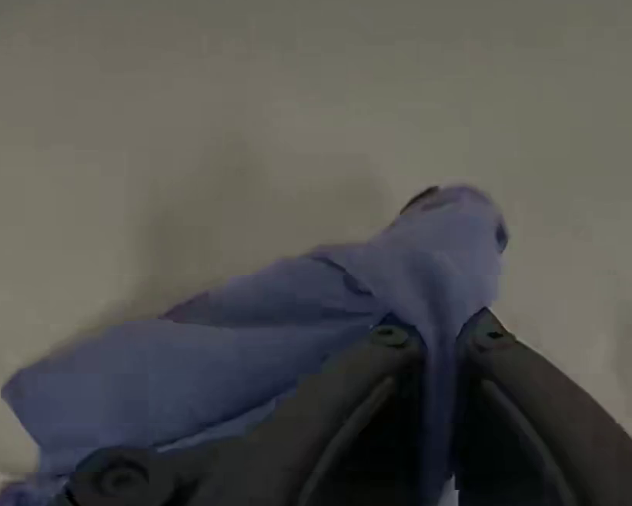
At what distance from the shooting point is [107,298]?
1.270 feet

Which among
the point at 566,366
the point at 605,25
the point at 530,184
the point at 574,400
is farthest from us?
the point at 605,25

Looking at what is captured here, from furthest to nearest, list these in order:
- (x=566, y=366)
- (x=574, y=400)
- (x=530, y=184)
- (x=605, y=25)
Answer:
(x=605, y=25) > (x=530, y=184) > (x=566, y=366) > (x=574, y=400)

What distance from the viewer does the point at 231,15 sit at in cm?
55.6

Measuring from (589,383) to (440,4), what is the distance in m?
0.571

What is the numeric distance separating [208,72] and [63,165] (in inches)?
8.15

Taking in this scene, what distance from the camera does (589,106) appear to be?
1.586 feet

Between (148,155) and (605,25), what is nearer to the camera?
(148,155)

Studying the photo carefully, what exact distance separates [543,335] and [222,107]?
0.413m

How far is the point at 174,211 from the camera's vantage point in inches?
16.71

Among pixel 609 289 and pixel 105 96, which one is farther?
pixel 105 96

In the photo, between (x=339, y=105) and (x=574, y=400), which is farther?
(x=339, y=105)

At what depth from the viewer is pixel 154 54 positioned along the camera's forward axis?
51.9 centimetres

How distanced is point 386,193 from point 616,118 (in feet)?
1.164

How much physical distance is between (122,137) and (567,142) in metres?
0.527

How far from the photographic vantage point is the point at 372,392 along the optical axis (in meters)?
0.085

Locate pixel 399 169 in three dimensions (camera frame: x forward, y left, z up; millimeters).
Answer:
(444, -87, 86)

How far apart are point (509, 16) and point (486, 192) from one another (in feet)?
1.187

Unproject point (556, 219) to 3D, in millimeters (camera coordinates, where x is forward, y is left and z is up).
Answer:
(416, -253, 27)

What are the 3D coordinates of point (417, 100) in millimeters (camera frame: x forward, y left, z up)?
(485, -118, 180)

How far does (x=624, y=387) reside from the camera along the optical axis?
0.341 m

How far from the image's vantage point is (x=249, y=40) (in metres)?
0.530

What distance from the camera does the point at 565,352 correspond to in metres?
0.360
